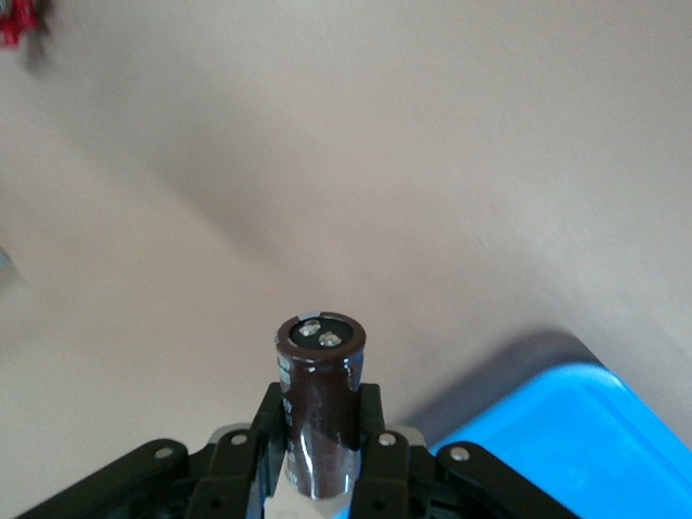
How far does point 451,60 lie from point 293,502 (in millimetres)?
370

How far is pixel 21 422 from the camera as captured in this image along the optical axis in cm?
36.0

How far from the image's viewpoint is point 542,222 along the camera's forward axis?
0.875ft

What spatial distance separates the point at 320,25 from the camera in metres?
0.237

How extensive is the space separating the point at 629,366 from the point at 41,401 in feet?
1.528

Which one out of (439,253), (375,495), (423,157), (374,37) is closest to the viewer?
(375,495)

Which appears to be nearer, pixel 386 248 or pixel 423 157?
pixel 423 157

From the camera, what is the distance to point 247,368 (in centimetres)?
32.3

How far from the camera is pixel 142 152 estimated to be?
270 mm

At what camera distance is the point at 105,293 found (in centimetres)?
30.9

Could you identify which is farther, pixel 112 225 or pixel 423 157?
pixel 112 225

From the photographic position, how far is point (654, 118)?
24.0 cm

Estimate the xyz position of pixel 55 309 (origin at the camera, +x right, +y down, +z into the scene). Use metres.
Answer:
(-0.224, 0.035, 0.317)

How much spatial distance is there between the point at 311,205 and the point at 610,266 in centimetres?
20.0

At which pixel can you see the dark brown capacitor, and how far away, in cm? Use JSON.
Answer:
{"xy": [320, 372], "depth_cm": 12.3}

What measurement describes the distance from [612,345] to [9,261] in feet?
1.445

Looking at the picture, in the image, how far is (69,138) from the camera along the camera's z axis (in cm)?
27.0

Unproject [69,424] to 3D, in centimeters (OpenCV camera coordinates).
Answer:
(-24.0, 13.8, 35.6)
